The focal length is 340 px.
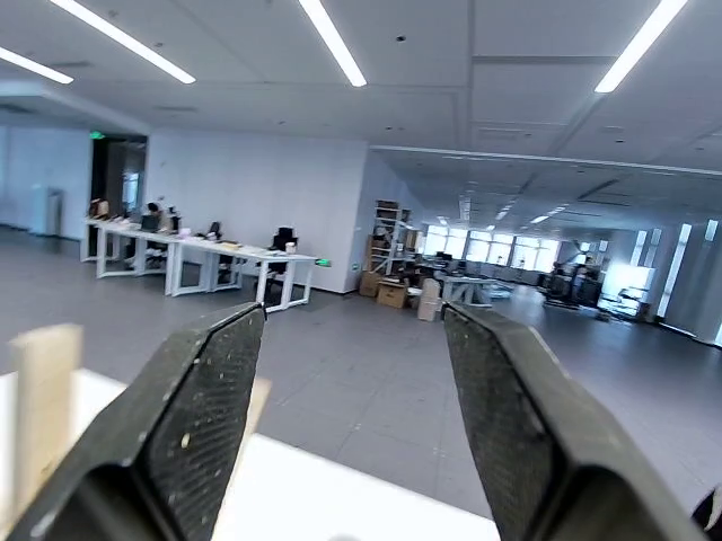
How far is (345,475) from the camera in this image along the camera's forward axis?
499 millimetres

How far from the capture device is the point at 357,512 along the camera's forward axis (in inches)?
17.21

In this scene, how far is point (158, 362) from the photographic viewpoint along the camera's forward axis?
64 millimetres

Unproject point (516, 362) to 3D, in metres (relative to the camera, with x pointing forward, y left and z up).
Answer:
(0.063, -0.029, -0.013)

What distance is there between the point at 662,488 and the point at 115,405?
80mm

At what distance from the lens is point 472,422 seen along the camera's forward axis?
0.081 meters

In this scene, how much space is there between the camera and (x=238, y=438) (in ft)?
0.272

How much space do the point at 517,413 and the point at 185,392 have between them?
0.058 metres

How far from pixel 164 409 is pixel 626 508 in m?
0.067

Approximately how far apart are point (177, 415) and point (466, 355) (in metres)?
0.062

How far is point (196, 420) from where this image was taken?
63 mm

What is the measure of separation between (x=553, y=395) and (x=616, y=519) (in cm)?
1.8

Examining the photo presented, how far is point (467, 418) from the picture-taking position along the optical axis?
0.277 feet

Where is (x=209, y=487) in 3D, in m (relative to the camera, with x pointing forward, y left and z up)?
(0.068, 0.029, -0.038)

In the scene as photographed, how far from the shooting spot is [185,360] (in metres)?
0.063

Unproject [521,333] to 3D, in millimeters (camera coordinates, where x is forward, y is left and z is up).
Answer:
(70, -34, -8)

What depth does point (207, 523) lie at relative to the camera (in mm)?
68
